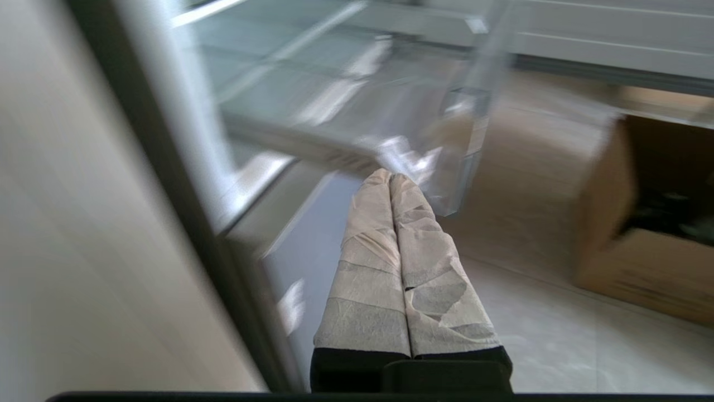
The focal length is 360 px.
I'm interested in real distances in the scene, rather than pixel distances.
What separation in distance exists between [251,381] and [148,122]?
0.54 meters

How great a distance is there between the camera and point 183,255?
0.41m

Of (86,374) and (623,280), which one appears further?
(623,280)

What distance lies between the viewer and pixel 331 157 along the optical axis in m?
0.40

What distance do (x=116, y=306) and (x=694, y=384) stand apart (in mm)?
1474

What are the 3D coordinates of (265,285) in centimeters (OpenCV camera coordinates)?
(-12.3, 10.8, 49.0)

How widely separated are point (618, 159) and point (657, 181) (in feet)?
1.13

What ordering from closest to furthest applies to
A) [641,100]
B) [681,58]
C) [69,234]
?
[69,234]
[681,58]
[641,100]

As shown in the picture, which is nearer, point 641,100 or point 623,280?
point 623,280

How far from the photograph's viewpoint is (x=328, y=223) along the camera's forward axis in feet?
1.81

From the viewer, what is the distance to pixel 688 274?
1061mm

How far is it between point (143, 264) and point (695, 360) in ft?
4.97

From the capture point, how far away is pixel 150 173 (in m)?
0.34

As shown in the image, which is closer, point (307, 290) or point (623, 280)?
point (307, 290)

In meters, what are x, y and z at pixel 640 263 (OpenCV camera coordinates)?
(0.859, 0.180, 1.105)

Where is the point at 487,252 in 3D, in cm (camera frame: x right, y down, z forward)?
(50.9, 18.5, 142.5)

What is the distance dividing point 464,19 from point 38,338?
752 millimetres

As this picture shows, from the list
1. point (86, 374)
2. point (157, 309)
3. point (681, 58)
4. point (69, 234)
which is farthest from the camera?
point (681, 58)

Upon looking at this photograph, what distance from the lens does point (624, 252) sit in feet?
3.60

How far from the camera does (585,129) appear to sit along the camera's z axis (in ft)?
6.73

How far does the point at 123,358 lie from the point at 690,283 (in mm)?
1426

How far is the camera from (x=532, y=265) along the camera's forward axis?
1379 millimetres

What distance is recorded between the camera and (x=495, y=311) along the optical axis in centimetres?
124.1
